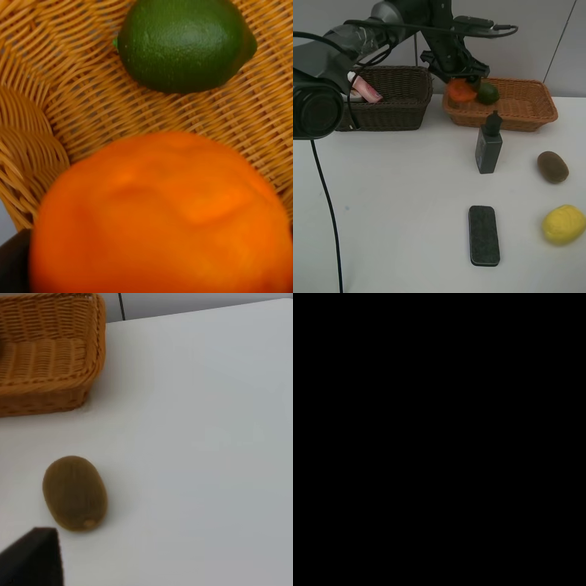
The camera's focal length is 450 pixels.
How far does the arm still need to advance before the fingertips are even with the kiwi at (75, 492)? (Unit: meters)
0.25
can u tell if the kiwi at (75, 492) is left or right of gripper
left
